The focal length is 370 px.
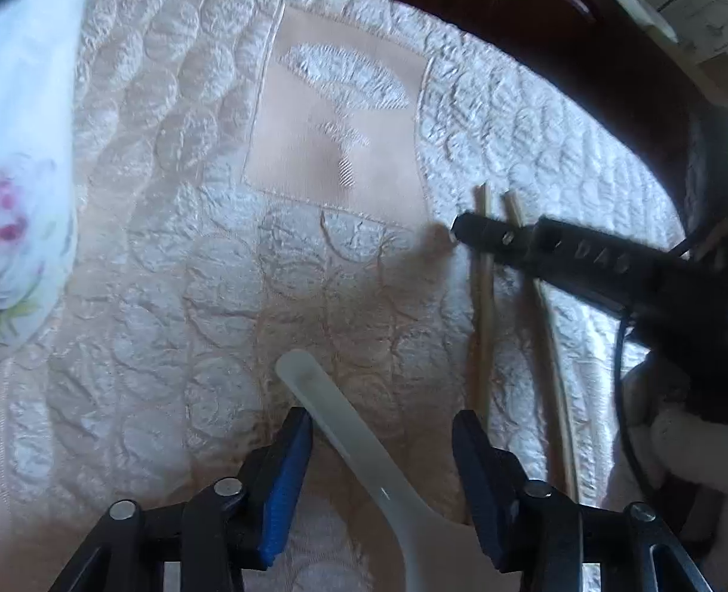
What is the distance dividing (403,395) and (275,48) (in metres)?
0.198

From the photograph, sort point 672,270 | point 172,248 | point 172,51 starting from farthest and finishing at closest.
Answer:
point 172,51 → point 172,248 → point 672,270

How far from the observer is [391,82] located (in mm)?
202

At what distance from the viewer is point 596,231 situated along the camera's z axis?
10.6 centimetres

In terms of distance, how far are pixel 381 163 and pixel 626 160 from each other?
0.988ft

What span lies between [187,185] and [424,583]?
19.0 cm

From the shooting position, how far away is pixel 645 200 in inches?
12.44

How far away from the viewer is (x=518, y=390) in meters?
0.171

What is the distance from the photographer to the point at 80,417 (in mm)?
91

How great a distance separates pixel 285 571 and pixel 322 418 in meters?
0.058

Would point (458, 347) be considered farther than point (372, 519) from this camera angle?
Yes

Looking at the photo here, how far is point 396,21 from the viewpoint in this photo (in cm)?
19.3

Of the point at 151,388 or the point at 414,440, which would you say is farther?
the point at 414,440

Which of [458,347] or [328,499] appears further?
[458,347]

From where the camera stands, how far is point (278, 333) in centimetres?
13.4

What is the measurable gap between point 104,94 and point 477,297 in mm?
226

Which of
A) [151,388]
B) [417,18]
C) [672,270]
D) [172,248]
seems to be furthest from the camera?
[417,18]

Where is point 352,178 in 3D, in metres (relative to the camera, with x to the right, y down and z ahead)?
(-0.006, -0.059, 0.178)

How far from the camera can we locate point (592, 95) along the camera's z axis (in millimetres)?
740

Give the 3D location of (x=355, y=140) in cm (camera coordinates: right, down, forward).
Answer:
(-0.5, -8.5, 18.8)

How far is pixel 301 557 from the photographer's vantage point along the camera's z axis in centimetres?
10.2

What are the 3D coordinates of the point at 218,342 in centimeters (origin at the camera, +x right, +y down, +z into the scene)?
(-5.1, 1.5, 12.2)

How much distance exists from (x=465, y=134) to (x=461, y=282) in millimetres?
112
